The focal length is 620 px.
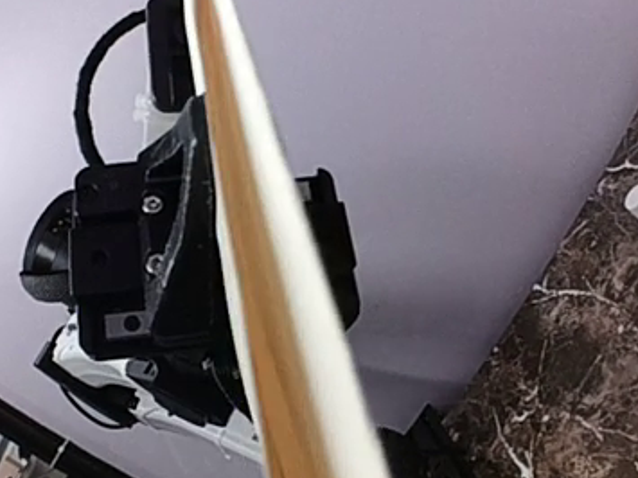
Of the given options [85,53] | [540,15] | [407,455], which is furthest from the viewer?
[540,15]

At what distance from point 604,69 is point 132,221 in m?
0.675

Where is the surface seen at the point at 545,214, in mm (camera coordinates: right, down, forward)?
(273, -30, 709)

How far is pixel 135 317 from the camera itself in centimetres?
21.2

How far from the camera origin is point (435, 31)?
2.208ft

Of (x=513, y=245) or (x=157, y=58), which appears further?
(x=513, y=245)

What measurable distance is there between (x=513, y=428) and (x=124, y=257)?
0.461 metres

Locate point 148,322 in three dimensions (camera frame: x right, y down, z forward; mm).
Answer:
(-55, 27, 191)

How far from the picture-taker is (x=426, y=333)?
71.6 centimetres

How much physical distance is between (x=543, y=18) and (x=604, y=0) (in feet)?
0.321

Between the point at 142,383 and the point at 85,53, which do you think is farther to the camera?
the point at 85,53

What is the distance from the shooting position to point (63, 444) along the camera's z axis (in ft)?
2.259

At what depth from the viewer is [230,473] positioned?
2.385 ft

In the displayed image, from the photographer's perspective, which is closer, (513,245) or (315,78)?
(315,78)

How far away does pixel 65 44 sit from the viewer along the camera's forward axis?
63.6cm

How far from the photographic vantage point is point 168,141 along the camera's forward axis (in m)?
0.182

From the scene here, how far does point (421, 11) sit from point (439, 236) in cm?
26.0

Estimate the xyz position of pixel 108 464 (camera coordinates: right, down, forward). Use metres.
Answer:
(-0.265, 0.282, 0.708)

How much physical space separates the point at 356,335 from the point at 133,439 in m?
0.303

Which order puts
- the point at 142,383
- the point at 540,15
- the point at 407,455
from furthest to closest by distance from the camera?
the point at 540,15, the point at 407,455, the point at 142,383

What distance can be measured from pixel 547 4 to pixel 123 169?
0.638 m

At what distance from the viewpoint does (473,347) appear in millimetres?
723

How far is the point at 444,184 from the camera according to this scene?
69.5 cm
